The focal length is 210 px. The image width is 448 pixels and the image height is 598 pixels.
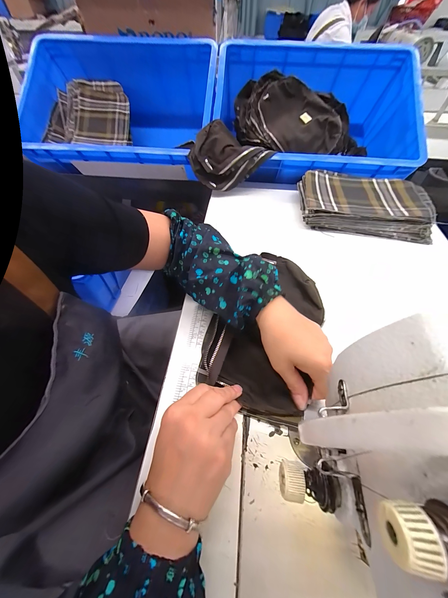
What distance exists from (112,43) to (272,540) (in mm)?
1052

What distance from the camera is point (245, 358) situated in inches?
11.28

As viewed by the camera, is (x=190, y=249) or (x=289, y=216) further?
(x=289, y=216)

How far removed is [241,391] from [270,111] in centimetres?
71.9

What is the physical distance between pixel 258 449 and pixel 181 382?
0.407 feet

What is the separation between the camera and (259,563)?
7.45 inches

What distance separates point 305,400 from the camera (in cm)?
25.3

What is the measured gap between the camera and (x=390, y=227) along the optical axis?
439mm

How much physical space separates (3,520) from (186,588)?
0.174 metres

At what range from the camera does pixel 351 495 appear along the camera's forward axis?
0.379ft

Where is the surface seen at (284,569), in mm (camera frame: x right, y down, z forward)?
(55, 247, 187)

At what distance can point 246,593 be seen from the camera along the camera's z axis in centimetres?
18.2

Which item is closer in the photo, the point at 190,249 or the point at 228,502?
the point at 228,502

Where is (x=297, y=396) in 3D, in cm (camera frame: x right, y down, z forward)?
(9.1, 12.0, 25.4)

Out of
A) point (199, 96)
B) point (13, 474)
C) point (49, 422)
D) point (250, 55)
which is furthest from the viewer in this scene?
point (199, 96)

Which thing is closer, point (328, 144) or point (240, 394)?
point (240, 394)

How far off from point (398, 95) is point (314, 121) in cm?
24.5

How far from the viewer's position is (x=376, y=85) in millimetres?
611

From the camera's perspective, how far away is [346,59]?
56.3 cm

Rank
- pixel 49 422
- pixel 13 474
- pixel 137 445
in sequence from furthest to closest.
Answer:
pixel 137 445, pixel 49 422, pixel 13 474

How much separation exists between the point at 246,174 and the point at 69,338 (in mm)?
506

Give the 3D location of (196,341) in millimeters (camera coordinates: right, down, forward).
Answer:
(-43, 65, 315)

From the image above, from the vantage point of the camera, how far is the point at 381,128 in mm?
633
